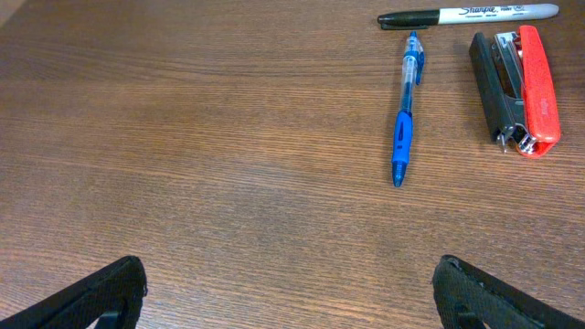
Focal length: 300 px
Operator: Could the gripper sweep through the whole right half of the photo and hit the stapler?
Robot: Yes.
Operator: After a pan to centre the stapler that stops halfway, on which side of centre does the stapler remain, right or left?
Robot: Right.
